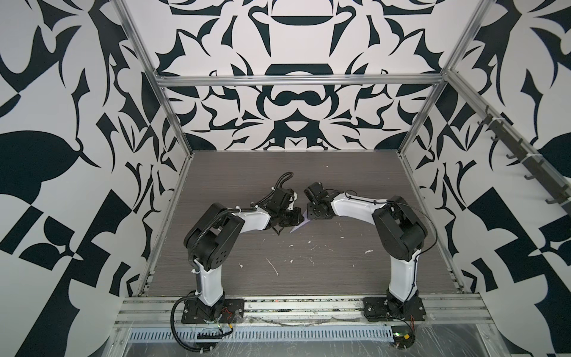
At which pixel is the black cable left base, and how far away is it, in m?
(195, 292), 0.589 m
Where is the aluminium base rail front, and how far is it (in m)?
(468, 311), 0.774 m
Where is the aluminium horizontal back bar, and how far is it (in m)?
(162, 80), 0.940 m
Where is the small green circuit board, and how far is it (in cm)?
(404, 336), 71.6 cm
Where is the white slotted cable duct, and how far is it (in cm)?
(140, 335), 71.0 cm
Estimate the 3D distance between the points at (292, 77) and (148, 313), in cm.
102.5
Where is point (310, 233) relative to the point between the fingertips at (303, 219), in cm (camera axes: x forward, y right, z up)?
-1.6, 2.9, -5.7
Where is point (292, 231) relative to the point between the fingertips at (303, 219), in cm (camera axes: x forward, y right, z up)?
-1.8, -4.7, -4.7
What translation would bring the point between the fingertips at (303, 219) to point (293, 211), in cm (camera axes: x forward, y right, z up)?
-8.4, -4.4, 4.8
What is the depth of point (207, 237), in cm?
50.6
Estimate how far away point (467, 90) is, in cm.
81.6
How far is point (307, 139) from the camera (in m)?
1.241
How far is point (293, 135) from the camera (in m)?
1.206
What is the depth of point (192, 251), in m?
0.503
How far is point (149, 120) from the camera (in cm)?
93.3
